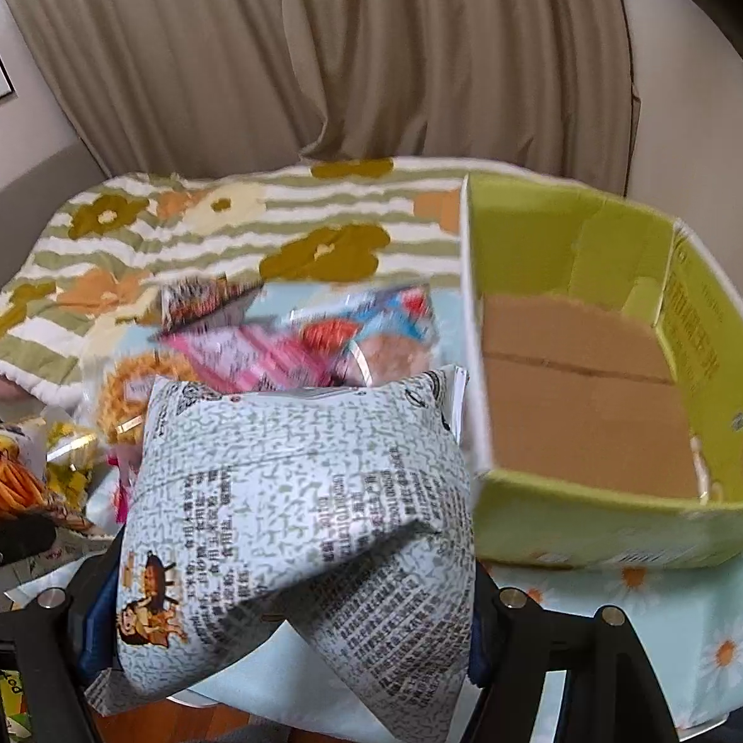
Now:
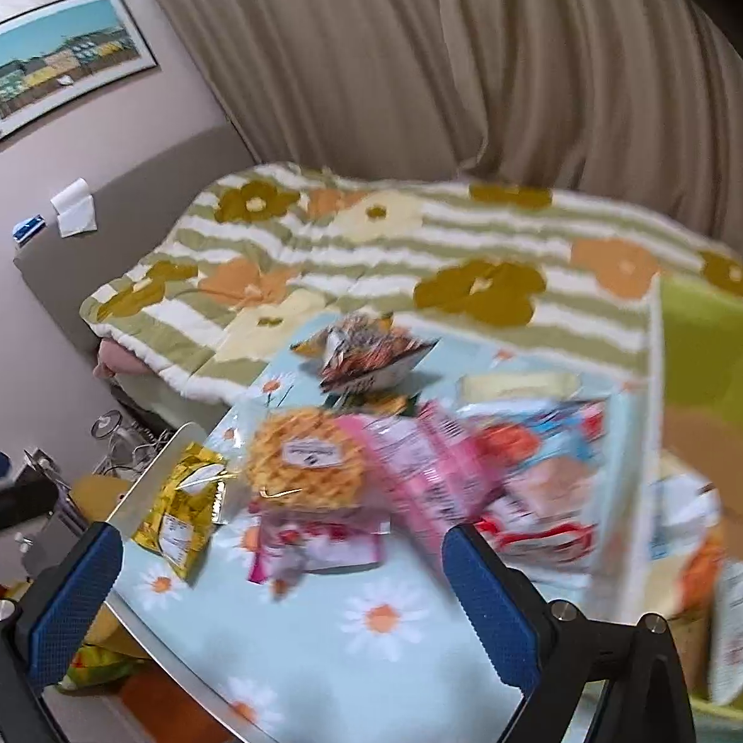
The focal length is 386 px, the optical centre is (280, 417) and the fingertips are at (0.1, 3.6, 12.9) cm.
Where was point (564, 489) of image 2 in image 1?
[396, 363]
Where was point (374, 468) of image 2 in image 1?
[202, 378]
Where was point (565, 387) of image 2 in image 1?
[387, 287]
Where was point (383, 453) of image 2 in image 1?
[207, 364]
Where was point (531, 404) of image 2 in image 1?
[350, 302]
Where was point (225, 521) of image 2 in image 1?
[95, 485]
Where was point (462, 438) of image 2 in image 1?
[281, 338]
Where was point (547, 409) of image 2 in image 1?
[365, 302]
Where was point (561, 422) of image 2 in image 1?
[378, 306]
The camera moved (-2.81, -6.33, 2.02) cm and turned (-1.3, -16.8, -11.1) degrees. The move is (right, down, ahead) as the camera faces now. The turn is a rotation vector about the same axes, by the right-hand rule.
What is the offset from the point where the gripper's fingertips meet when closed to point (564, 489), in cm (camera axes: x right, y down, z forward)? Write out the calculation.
Match in image 1: (396, 363)
Lens distortion: too large to triangulate
Depth by eye ~ 18.5 cm
Right of the camera ~ 17.3 cm
Down from the camera ~ 4.4 cm
Offset = (right, down, depth) - fingertips = (17.3, 4.4, 18.5) - (0.1, 3.6, 12.9) = (17.2, 0.8, 5.6) cm
Is that point where the fingertips would close? no
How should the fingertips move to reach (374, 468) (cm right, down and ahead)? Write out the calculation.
Match in image 1: (202, 378)
Lens distortion: small
Without the rotation = (202, 378) rotated by (1.3, 16.8, 11.1) degrees = (325, 366)
Shift in y = 366 - 468 = -102 px
Pixels from centre = 366 - 417 = -51 px
Depth = (focal length * move down - pixels from centre * move ahead) / shift = (386 * (-6.33) - (-51) * 2.02) / (-102) = (-2443.38 - (-103.02)) / (-102) = -2340.36 / (-102) = 22.9 cm
Right of the camera = (x - centre x) * depth / focal length = (374 - 280) * 22.9 / 386 = 5.6 cm
Down from the camera = (y - centre y) * depth / focal length = (468 - 417) * 22.9 / 386 = 3.0 cm
Offset = (right, down, depth) - fingertips = (5.6, 3.0, 22.9) - (0.1, 3.6, 12.9) = (5.5, -0.6, 10.0) cm
Is that point where the fingertips would close? no
